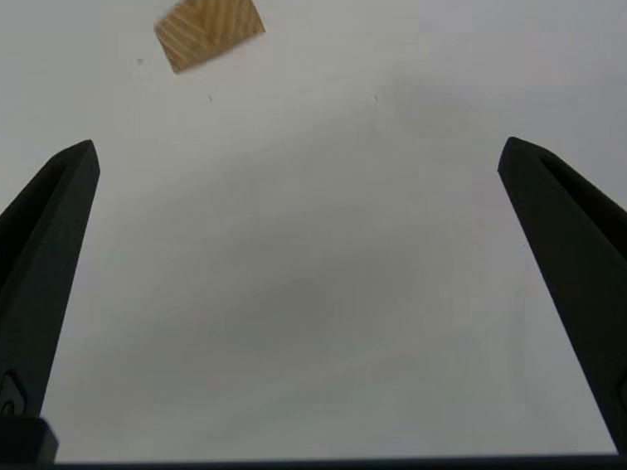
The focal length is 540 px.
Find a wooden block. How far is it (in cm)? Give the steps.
Pixel: (213, 19)
Edge pixels: (161, 45), (251, 1)
Apparent size = sqrt((251 - 161)^2 + (45 - 1)^2) = 100 px
True size ≈ 4.7 cm
Depth = focal length * true size / apparent size = 540 * 4.7 / 100 = 25.4 cm
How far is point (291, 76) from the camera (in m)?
0.257
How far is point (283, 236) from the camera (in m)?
0.267
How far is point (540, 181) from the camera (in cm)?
10.5
